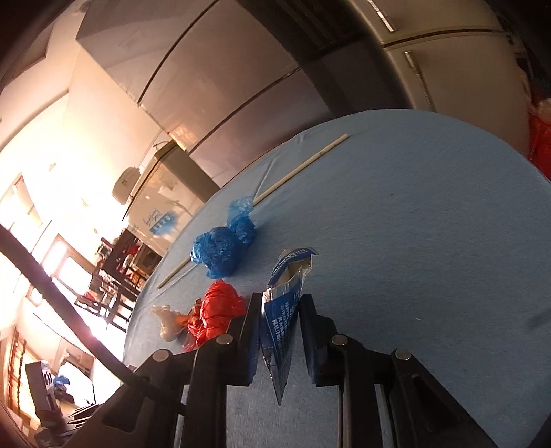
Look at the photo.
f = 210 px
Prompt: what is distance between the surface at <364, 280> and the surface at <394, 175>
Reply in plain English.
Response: Straight-line distance, the surface at <364, 280> to the surface at <394, 175>: 14.5 cm.

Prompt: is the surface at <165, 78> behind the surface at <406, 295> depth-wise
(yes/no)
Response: Yes

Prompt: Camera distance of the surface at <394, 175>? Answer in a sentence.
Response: Measured from the camera, the surface at <394, 175> is 22.4 cm away.

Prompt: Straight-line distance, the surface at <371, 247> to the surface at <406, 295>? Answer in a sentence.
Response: The segment joining the surface at <371, 247> and the surface at <406, 295> has a length of 6.3 cm.

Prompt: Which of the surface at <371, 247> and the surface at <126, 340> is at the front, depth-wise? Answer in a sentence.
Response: Between the surface at <371, 247> and the surface at <126, 340>, the one that comes first in depth is the surface at <371, 247>.

